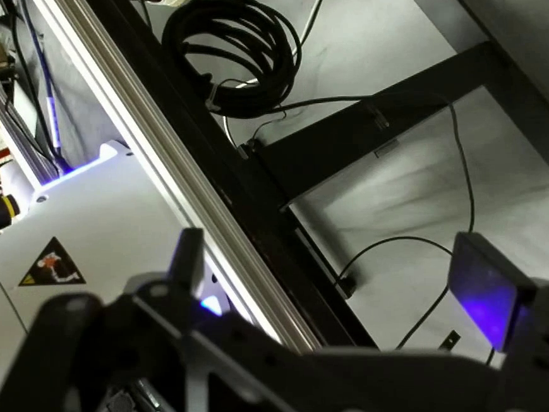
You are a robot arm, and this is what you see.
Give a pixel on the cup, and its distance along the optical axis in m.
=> No cup in this image.
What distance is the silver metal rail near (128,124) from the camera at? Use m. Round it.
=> Approximately 0.33 metres.
